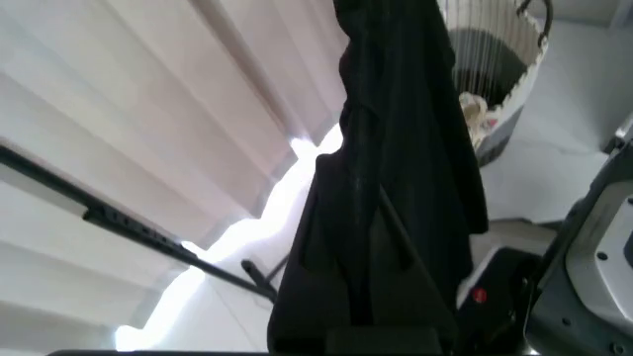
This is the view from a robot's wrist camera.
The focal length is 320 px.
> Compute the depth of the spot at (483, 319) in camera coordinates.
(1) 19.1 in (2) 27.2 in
(2) 27.2 in
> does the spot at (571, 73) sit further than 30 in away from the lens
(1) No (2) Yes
(2) Yes
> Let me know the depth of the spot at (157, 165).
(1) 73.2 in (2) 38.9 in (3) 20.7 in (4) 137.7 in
(2) 38.9 in
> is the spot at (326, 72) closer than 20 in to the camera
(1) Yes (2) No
(2) No
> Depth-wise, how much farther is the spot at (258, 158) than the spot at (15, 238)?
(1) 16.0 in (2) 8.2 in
(1) 16.0 in
